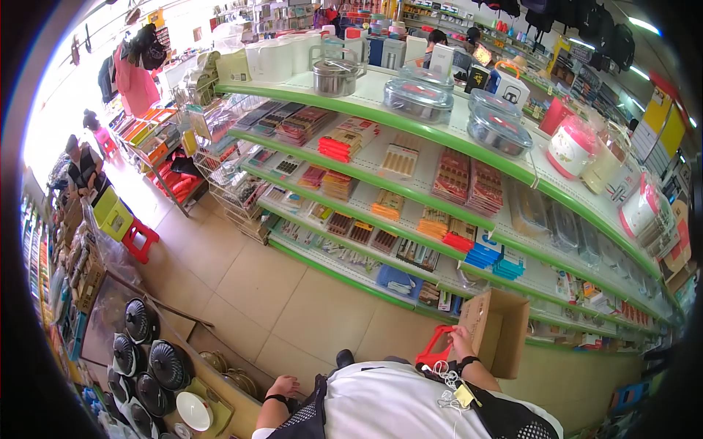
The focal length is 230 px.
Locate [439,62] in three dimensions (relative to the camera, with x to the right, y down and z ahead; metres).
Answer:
(0.285, -0.565, 0.677)

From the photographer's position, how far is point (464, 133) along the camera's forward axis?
1.737ft

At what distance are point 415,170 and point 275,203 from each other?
940 mm

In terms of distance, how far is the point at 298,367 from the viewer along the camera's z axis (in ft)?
4.08

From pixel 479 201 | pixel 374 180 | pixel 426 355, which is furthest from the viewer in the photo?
pixel 426 355

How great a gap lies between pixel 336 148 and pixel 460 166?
1.465 ft

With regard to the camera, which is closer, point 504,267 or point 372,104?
point 372,104

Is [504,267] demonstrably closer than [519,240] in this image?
No

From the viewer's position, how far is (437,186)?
680mm

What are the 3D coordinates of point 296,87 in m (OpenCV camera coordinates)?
(-0.223, -0.412, 0.635)

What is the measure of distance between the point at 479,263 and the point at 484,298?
211 mm

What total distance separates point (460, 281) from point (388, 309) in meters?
0.58

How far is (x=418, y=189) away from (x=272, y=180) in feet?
2.38

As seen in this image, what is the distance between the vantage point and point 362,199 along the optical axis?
3.210ft

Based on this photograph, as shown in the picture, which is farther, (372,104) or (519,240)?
(519,240)

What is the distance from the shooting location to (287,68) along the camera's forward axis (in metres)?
0.65

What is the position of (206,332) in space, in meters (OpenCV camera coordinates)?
(-1.089, 0.834, 1.099)

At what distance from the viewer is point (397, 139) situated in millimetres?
859

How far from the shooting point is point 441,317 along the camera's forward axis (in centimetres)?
142.4

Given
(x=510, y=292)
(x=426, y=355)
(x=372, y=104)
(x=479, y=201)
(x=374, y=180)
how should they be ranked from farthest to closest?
1. (x=426, y=355)
2. (x=510, y=292)
3. (x=374, y=180)
4. (x=479, y=201)
5. (x=372, y=104)

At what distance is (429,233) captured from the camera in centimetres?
89.4

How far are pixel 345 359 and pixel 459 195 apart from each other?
1.31 meters

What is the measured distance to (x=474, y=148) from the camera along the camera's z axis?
516 millimetres
